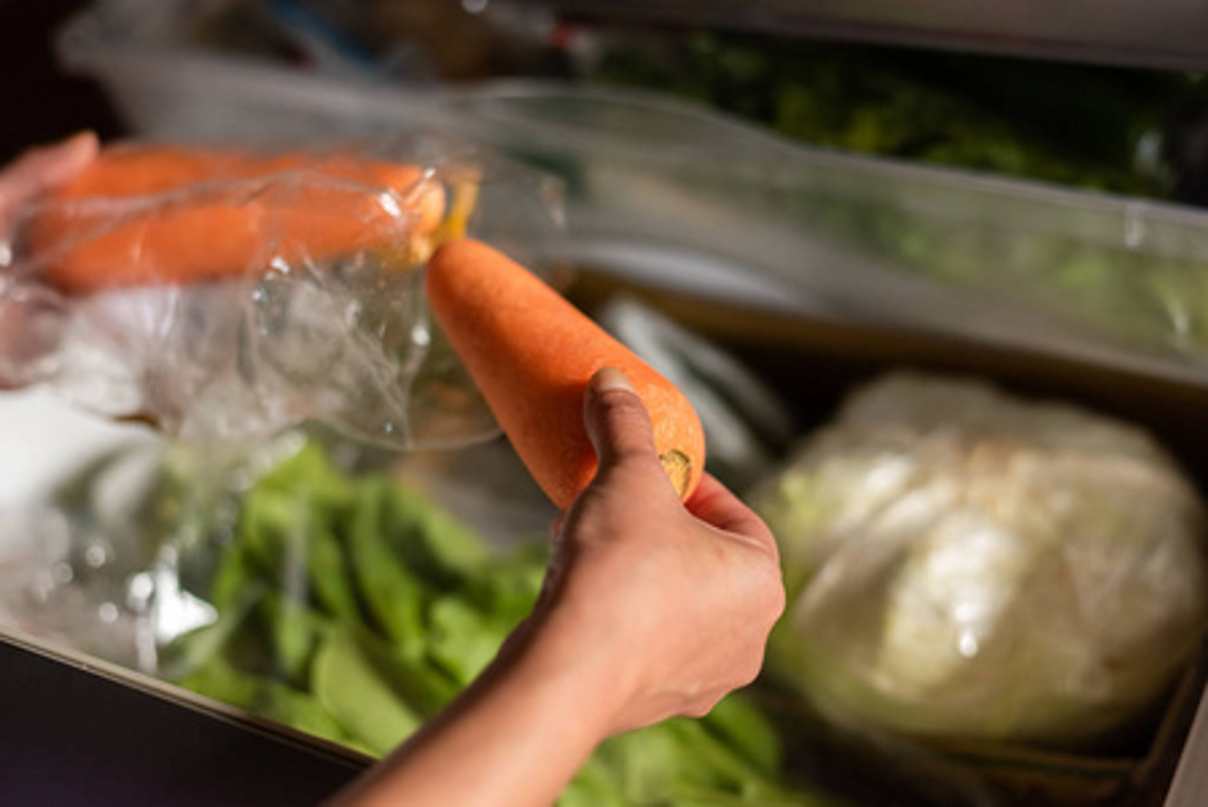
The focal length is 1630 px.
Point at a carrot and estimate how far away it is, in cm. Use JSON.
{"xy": [213, 216], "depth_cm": 61.5}
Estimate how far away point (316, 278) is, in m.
0.592
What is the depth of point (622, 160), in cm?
79.6
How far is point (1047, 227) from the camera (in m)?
0.712
